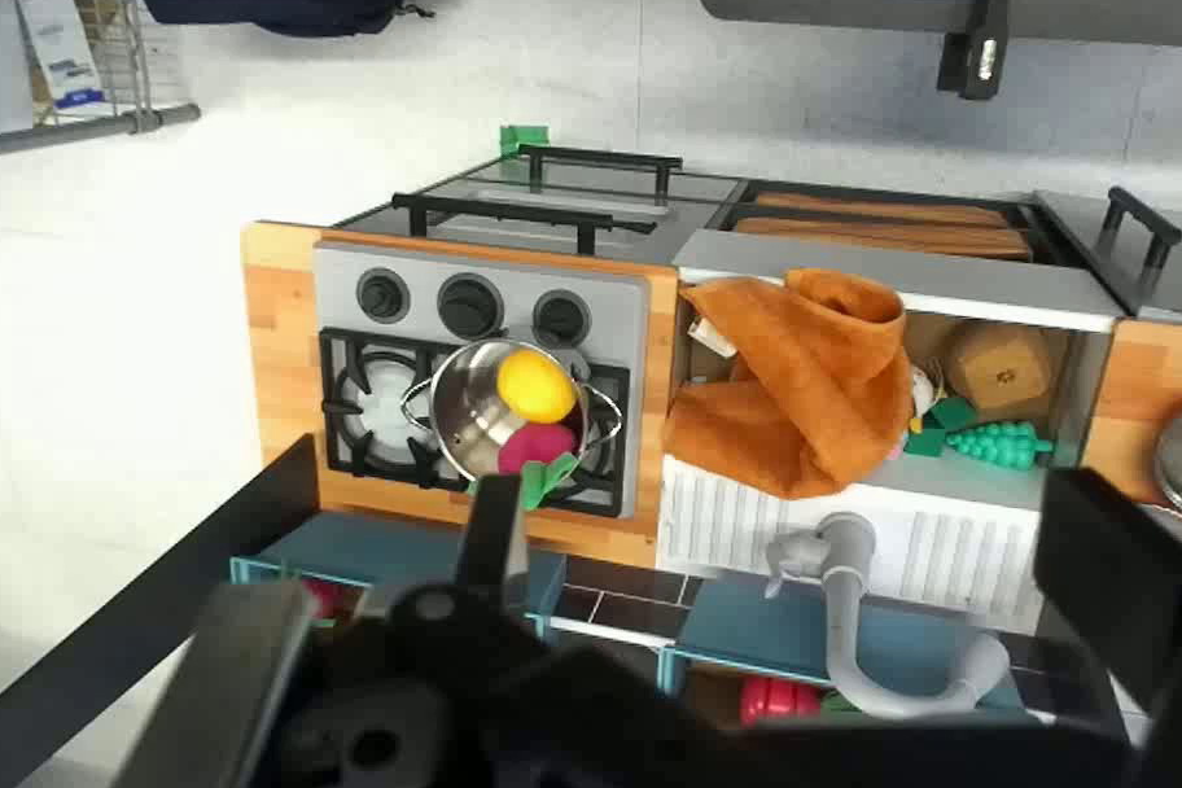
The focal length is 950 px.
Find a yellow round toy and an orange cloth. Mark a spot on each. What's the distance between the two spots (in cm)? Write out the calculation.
Yellow round toy: pixel (533, 384), depth ≈ 71.6 cm
Orange cloth: pixel (804, 436), depth ≈ 72.3 cm
Difference in the image plane ≈ 20.9 cm
Depth difference = 72.3 − 71.6 = 0.7 cm
Total distance = √(difference in the image plane² + depth difference²) = √(20.9² + 0.7²) = 20.9 cm
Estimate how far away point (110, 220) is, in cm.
161.3
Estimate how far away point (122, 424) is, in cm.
177.7
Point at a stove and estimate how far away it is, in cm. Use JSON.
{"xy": [411, 302], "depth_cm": 80.1}
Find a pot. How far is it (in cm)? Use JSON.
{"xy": [475, 423], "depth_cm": 77.4}
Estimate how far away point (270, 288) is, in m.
0.854
